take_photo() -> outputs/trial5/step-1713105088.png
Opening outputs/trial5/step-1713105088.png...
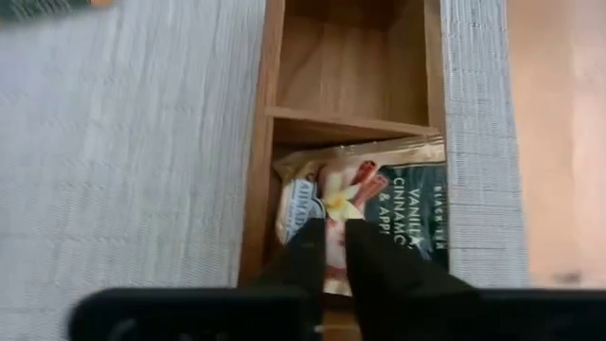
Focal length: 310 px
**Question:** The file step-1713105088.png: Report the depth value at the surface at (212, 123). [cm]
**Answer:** Approximately 15.8 cm.

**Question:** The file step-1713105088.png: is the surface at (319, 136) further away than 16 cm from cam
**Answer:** No.

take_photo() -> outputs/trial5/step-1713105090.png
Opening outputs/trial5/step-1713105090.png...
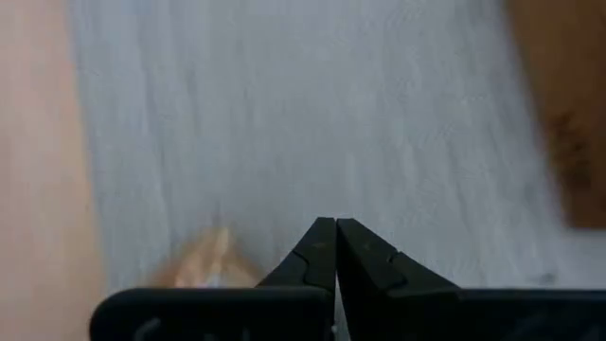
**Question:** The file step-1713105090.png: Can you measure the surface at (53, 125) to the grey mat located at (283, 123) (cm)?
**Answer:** Looks like 8.7 cm.

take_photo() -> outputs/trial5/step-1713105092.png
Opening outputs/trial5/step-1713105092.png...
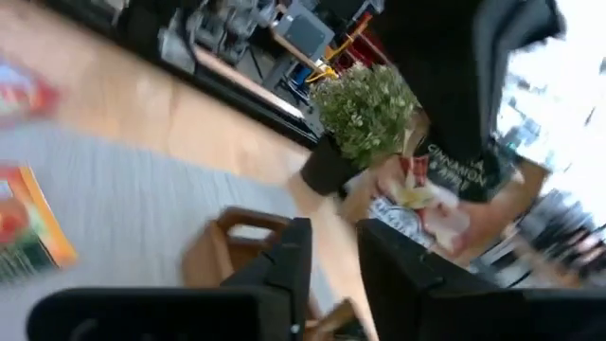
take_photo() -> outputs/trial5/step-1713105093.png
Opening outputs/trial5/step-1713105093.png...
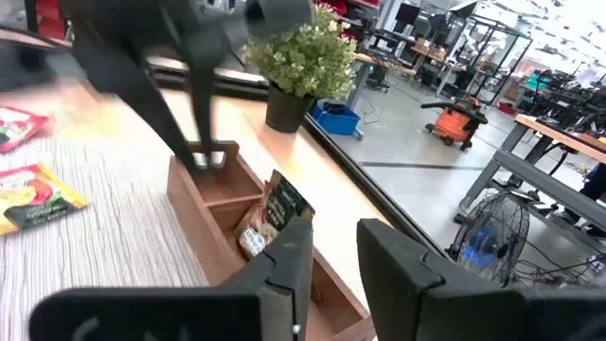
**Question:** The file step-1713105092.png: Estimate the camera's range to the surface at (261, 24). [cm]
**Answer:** Roughly 182.0 cm from the viewpoint.

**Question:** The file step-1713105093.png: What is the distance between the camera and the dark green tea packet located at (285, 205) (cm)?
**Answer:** 27.0 cm from the camera.

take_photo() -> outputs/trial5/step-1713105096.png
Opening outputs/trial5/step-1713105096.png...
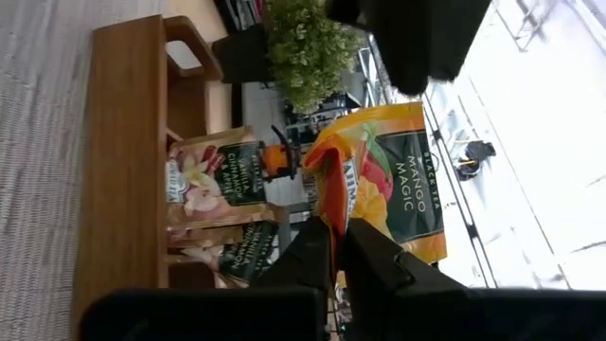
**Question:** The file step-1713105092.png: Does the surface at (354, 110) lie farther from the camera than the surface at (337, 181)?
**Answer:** No.

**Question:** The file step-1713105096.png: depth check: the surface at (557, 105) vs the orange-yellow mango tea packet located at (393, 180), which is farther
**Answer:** The farther one is the surface at (557, 105).

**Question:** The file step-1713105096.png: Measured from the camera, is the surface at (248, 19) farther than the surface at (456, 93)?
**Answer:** No.

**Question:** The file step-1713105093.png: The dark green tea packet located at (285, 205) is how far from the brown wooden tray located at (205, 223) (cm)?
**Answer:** Looks like 7.0 cm.

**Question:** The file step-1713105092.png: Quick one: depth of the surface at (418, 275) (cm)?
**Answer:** I'd say 6.3 cm.

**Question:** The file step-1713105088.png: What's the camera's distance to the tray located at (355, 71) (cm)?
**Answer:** Estimated at 16.9 cm.

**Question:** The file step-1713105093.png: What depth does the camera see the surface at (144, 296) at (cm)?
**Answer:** I'd say 3.4 cm.

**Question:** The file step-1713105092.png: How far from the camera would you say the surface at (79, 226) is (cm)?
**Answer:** Somewhere near 20.1 cm.

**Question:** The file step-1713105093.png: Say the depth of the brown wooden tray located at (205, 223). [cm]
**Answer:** Estimated at 25.7 cm.

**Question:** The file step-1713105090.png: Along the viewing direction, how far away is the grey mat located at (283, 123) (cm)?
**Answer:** I'd say 12.5 cm.

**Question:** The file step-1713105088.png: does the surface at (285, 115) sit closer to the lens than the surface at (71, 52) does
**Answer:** Yes.

